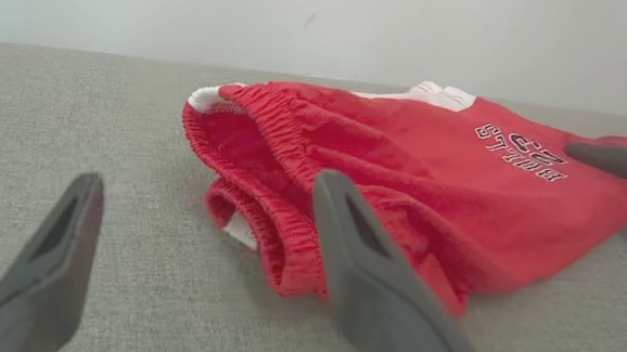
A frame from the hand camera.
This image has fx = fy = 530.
[request] how much further back is the point at <402, 182> compared to the point at <341, 204>
Answer in cm. Roughly is fine.
[reply] 16 centimeters
[request] how much further back is the point at <570, 9> compared to the point at <197, 285>
Answer in cm. Roughly is fine.
[reply] 49 centimeters
[request] how much further back is the point at <592, 53> compared to the point at <509, 263>
Answer in cm. Roughly is fine.
[reply] 48 centimeters
[request] Depth to the point at <142, 181>, please. Answer in cm. Roughly is fine.
[reply] 25 centimeters
